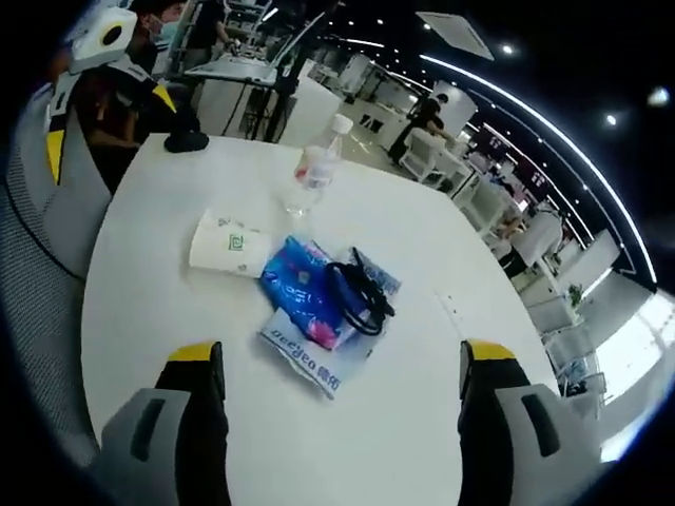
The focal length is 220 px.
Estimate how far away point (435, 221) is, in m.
0.662
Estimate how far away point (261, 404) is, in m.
0.164
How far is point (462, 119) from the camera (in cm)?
446.9
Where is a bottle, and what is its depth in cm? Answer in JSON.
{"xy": [312, 174], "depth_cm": 30.7}
